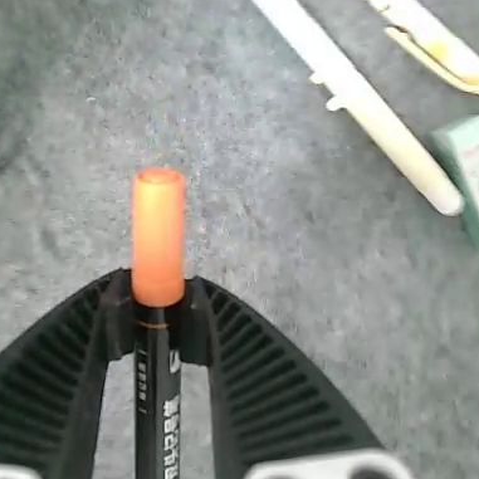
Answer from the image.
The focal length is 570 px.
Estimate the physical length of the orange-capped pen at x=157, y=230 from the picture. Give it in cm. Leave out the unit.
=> 3.1
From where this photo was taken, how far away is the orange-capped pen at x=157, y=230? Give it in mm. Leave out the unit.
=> 120
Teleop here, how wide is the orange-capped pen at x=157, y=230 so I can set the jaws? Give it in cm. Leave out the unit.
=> 1.1
